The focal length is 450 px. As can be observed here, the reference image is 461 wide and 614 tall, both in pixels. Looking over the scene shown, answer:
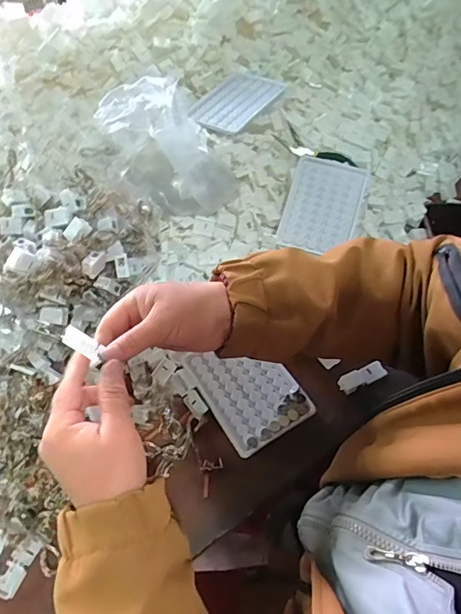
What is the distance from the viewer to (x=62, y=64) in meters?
0.637

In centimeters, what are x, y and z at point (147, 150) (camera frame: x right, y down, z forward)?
(-10.7, -20.3, 58.0)

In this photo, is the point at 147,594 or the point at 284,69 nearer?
the point at 147,594

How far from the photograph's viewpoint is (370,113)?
0.711 m

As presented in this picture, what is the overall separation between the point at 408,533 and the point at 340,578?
0.055 metres

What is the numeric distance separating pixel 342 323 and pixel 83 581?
27.8 centimetres

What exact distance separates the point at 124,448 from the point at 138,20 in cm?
65.5

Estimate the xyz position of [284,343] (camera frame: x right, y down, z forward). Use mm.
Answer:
(47, 32, 394)

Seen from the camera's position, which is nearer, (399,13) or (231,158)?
(231,158)

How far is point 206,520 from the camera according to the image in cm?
43.0

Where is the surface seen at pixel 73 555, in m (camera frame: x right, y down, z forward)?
(-0.104, 0.165, 0.297)

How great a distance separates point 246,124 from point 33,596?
23.37 inches

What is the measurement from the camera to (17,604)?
15.38 inches

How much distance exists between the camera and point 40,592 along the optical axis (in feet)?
1.294

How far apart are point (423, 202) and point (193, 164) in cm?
36.0

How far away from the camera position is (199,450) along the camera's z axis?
0.468 meters

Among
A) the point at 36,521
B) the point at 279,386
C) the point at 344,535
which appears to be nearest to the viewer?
the point at 344,535

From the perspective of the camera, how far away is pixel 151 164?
1.956 ft

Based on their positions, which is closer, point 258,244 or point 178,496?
point 178,496

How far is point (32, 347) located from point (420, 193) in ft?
1.936

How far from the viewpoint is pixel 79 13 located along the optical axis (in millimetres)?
677

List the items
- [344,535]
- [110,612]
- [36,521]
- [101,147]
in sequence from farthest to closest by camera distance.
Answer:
1. [101,147]
2. [36,521]
3. [344,535]
4. [110,612]

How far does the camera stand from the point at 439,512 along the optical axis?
0.301 metres
